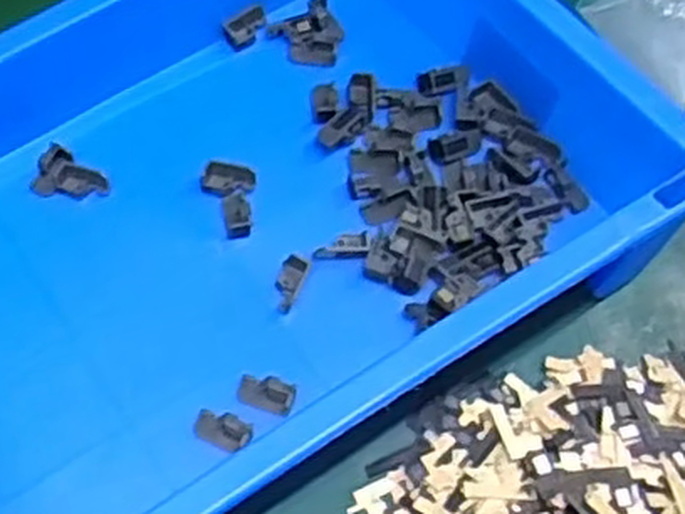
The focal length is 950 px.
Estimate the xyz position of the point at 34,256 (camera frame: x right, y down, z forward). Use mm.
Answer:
(-127, -1, 379)

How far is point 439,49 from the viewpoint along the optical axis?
45.1 cm

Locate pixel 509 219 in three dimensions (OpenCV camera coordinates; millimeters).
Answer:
(65, -15, 402)

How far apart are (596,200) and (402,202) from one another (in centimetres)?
8.0

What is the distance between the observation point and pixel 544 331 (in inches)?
15.89

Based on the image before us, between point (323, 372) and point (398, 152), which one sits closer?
point (323, 372)

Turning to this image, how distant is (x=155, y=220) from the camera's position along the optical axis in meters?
0.392

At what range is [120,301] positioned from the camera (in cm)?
37.3

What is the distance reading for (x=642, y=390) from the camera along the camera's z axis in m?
0.390

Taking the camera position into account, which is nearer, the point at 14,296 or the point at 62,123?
the point at 14,296

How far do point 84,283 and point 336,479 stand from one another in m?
0.127

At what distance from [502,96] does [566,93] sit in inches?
1.32

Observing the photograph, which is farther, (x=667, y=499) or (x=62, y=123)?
(x=62, y=123)

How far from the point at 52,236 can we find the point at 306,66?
0.139 meters

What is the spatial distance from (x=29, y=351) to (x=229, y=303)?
0.082 metres

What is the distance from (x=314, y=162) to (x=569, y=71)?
0.346ft

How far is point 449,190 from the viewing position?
15.98 inches

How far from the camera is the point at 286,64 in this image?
43.7 cm

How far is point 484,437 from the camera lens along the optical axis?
373 mm

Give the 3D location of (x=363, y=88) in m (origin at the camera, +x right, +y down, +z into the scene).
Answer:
(0.008, -0.074, 0.432)

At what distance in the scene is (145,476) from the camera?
0.339 m
